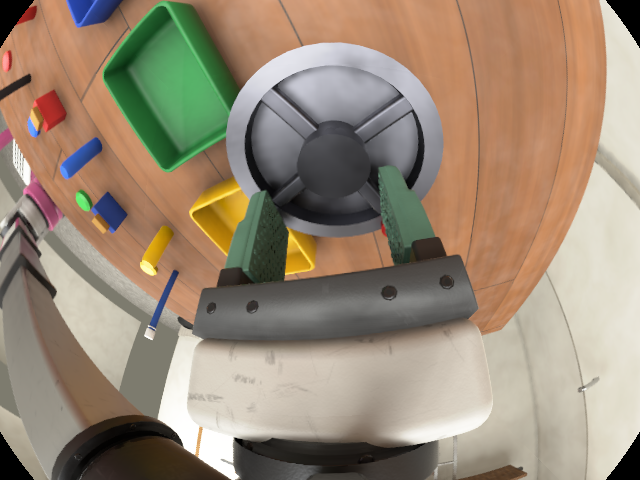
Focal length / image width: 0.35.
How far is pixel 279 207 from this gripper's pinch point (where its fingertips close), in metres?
0.033

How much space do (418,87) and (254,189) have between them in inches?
4.20

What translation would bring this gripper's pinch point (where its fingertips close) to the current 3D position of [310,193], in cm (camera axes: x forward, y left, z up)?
(1.6, 1.1, 0.9)

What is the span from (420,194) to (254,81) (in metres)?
0.110

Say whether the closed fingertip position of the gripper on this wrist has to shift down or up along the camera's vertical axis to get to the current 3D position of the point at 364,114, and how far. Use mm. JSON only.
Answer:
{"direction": "up", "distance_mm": 44}

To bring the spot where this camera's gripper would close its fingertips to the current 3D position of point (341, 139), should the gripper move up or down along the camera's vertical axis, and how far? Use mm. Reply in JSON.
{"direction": "up", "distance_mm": 24}

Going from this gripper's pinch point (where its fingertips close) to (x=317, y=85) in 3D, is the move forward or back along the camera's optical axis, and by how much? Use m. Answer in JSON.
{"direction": "back", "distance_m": 0.035}

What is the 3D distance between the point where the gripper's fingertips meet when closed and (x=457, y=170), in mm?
137

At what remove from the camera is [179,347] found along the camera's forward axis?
3238 mm

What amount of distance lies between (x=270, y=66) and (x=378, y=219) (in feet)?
0.356

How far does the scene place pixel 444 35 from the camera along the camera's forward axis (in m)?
0.093

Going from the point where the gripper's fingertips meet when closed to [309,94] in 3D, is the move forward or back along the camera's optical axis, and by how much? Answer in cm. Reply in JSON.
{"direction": "back", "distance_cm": 3.1}

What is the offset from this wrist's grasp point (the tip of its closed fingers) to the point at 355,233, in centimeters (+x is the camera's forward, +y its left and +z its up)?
(2.3, -2.0, -1.7)

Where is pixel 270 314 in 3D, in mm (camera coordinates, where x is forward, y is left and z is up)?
(66, 15, -23)

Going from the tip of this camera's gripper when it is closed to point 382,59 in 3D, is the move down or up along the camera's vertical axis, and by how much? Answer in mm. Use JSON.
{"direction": "up", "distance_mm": 57}

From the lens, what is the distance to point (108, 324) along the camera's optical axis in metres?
3.410

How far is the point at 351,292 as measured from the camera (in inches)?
2.53

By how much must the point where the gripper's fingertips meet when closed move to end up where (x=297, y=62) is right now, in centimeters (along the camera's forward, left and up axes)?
(-5.3, 1.5, 5.6)

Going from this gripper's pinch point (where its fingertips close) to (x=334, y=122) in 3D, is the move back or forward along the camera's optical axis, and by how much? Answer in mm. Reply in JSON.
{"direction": "back", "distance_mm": 24}

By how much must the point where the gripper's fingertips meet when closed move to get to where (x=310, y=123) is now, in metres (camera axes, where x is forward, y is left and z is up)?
(-0.028, 0.009, 0.036)
